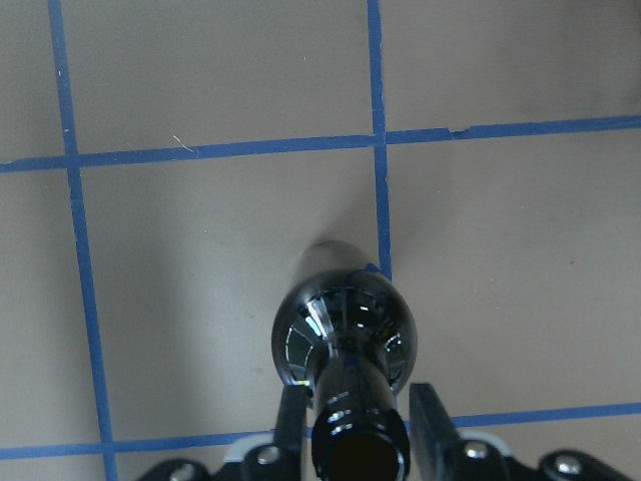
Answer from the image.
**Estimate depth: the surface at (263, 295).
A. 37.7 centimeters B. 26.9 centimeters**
A

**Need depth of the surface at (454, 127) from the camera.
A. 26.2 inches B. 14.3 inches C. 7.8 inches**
B

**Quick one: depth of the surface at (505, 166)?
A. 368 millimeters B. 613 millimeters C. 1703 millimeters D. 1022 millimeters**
A

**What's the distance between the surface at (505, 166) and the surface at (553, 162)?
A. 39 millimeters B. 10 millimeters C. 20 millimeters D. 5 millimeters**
A

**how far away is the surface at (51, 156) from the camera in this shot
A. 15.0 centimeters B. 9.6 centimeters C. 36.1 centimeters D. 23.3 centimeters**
C

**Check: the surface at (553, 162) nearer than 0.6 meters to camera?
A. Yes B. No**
A

